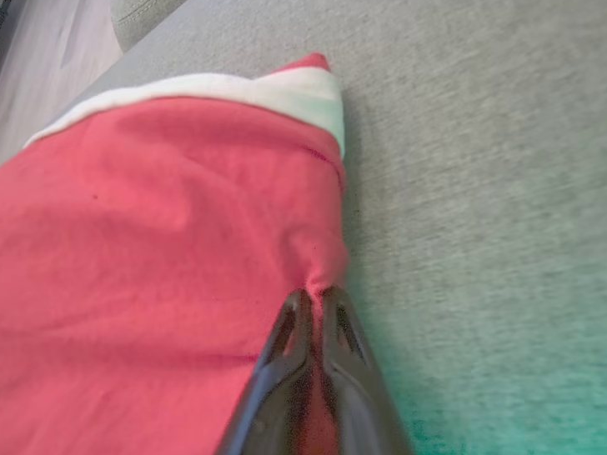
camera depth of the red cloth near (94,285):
11.4 cm.
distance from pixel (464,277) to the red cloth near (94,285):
9.7 cm.
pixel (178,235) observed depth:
10.7 cm.
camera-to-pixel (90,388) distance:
10.8 cm.
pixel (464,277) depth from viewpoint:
9.1 cm.
